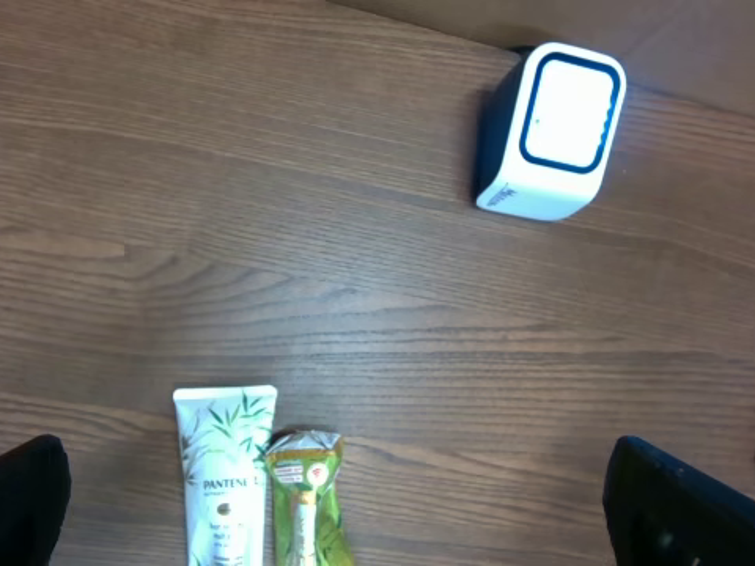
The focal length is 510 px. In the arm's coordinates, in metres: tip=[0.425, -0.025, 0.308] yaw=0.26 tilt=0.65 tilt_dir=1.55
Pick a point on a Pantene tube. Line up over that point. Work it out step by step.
Pantene tube: pixel (222, 414)
Spot straight below the gripper: (242, 390)
Error right in the image ≈ -0.014 m
Error up in the image ≈ -0.018 m
Image right, in the arm's axes = (cos(yaw), sin(yaw)) = (cos(0.26), sin(0.26)) = (0.966, 0.257)
Image up, in the arm's axes = (-sin(yaw), cos(yaw)) = (-0.257, 0.966)
Move = error right × image right + error up × image up = -0.014 × (0.966, 0.257) + (-0.018) × (-0.257, 0.966) = (-0.009, -0.021) m
New position = tip + move = (0.425, -0.025) + (-0.009, -0.021) = (0.416, -0.046) m
Length of the move = √((-0.009)² + (-0.021)²) = 0.023 m
Already lined up (within 0.02 m)? 0.023 ≥ 0.02, so no
